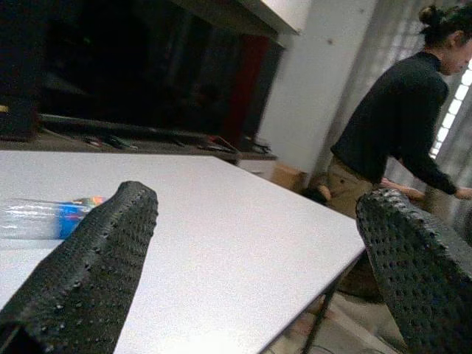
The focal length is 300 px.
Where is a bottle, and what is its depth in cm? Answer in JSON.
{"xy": [45, 220], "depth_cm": 39.2}
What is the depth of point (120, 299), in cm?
7.2
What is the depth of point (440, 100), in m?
1.037
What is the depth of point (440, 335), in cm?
6.5
